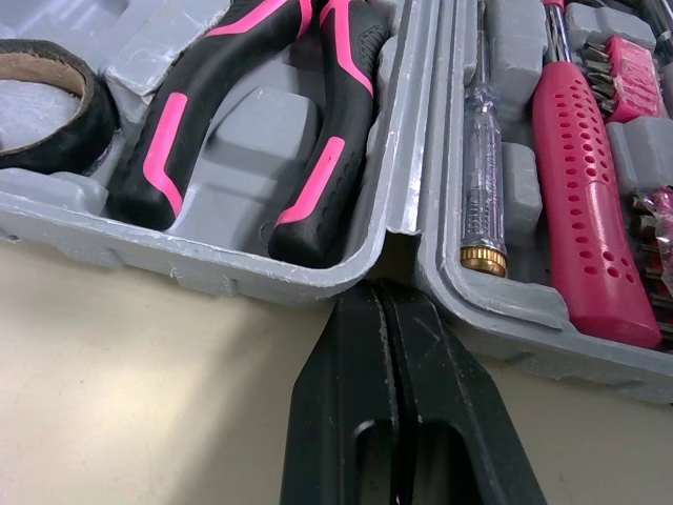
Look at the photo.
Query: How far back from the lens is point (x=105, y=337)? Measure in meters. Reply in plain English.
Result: Point (x=105, y=337) is at a depth of 0.092 m.
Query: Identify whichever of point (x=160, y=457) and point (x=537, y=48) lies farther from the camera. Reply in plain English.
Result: Of point (x=160, y=457) and point (x=537, y=48), the more distant from the viewpoint is point (x=537, y=48).
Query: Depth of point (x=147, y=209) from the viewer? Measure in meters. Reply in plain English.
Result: Point (x=147, y=209) is at a depth of 0.084 m.
